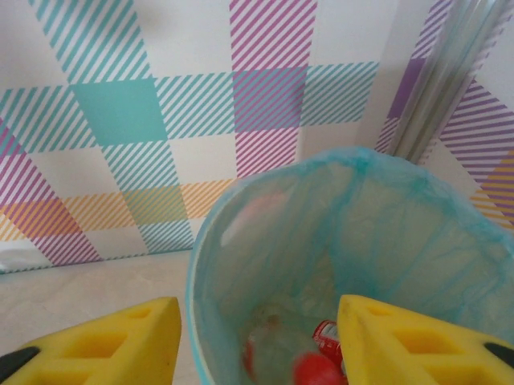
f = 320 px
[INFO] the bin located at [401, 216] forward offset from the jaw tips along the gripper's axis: 0.176m
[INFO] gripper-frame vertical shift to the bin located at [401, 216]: down 0.070m
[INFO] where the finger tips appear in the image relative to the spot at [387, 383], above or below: above
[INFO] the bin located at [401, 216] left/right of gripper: right
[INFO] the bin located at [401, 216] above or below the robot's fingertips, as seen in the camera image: above
